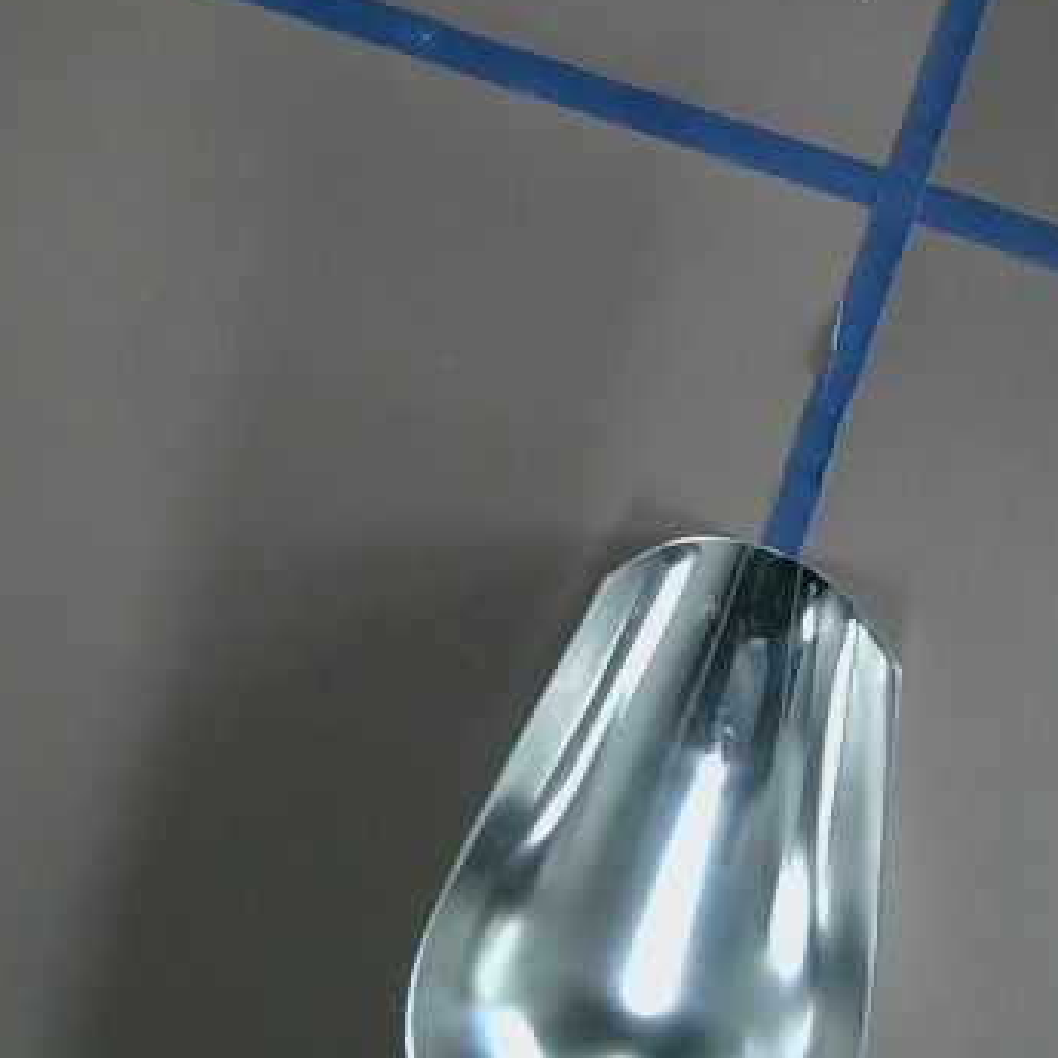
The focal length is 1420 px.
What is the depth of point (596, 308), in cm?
33.6
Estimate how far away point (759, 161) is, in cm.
33.5
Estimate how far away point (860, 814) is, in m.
0.322
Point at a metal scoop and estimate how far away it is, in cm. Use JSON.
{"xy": [654, 918], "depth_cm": 31.0}
